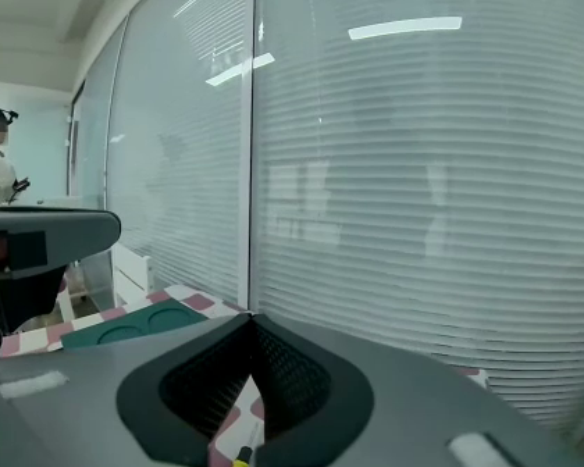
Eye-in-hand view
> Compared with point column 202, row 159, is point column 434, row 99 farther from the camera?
no
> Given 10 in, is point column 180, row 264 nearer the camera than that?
no
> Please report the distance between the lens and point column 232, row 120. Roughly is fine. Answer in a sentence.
By my estimate, point column 232, row 120 is 19 in from the camera.
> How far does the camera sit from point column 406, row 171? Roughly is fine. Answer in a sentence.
The distance from the camera to point column 406, row 171 is 13 in.
